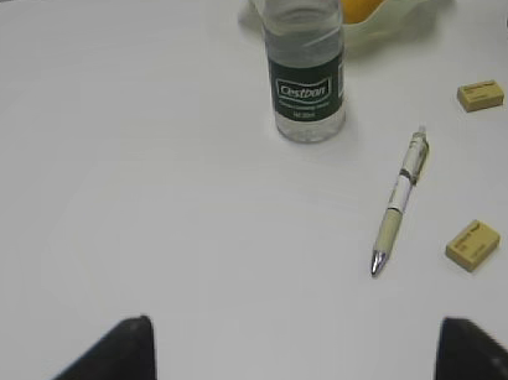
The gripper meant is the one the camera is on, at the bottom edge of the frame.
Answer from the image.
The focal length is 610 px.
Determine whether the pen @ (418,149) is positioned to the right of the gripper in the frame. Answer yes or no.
Yes
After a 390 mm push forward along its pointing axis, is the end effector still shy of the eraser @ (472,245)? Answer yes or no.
No
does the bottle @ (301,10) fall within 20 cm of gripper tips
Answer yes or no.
No
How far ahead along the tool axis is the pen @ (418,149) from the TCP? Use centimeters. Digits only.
34.8
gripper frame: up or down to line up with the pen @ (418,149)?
down
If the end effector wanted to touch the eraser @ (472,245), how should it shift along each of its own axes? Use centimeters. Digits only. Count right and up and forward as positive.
[+11.9, -9.2, +25.7]
